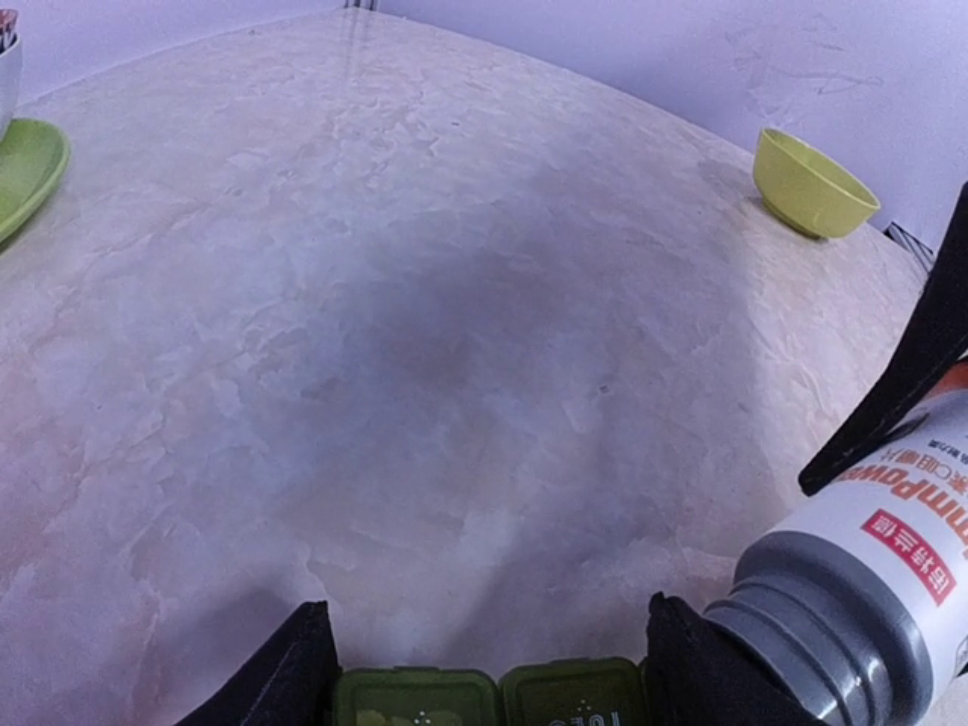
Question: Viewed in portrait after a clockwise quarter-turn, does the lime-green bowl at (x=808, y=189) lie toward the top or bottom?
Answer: bottom

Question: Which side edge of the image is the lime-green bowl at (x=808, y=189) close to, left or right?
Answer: right

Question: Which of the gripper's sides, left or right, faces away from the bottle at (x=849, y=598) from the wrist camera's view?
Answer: left

